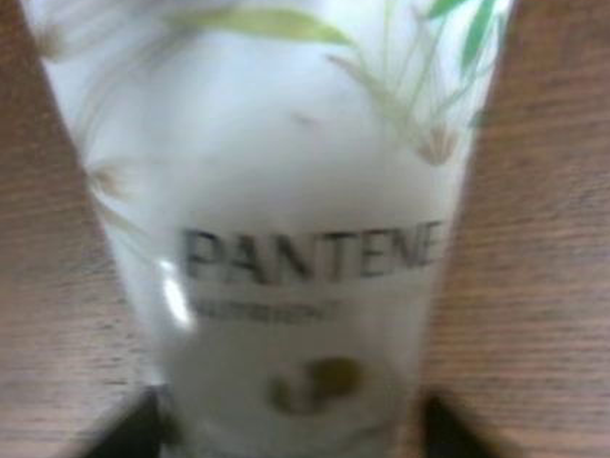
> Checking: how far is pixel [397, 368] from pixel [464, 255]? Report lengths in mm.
26 mm
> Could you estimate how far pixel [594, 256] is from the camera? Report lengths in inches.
3.4 in
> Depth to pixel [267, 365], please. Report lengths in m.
0.081 m
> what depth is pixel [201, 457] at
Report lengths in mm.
90 mm
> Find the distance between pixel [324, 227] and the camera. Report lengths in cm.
7.4 cm
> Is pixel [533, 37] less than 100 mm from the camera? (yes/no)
yes
